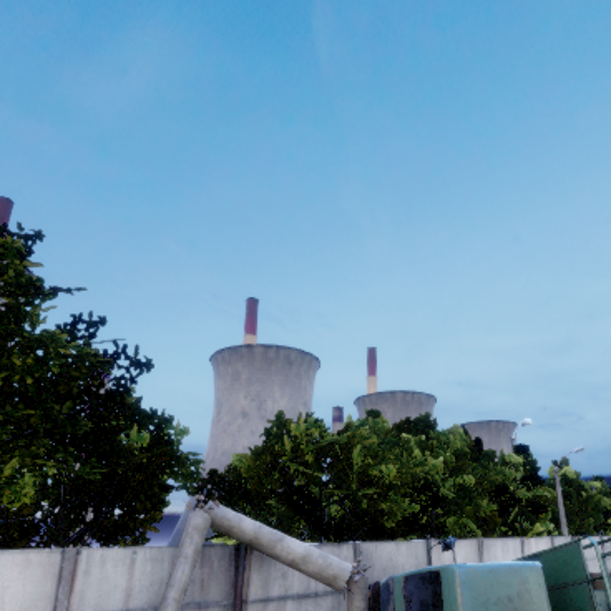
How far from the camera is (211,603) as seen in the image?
9.02 m

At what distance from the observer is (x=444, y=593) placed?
7.94 metres

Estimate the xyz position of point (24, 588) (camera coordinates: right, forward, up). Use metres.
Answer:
(-3.69, 7.56, -3.89)

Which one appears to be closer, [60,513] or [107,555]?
[107,555]

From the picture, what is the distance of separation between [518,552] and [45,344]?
15143 millimetres

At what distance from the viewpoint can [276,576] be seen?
384 inches

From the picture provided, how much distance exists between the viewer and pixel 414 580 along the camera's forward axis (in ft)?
28.6

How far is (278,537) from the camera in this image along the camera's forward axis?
30.9 ft

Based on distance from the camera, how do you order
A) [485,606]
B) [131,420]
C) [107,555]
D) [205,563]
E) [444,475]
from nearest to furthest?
[485,606] < [107,555] < [205,563] < [131,420] < [444,475]

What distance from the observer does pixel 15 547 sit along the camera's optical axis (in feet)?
46.9

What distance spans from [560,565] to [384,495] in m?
6.25

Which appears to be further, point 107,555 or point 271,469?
point 271,469

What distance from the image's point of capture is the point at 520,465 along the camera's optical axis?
2301 cm

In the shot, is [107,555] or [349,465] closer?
[107,555]

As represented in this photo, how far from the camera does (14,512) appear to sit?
1258 cm

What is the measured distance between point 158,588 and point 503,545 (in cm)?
1167

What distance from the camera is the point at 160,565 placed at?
8.69 metres

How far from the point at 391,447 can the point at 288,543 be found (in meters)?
10.0

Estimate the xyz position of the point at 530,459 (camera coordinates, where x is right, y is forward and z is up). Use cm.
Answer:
(1075, 2329, -744)

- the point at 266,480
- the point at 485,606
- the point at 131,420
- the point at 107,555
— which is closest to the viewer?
the point at 485,606

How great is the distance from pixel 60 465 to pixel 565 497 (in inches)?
1903

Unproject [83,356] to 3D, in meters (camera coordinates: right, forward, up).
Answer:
(-4.31, 11.51, -1.15)

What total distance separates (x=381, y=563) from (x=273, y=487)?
4026 mm
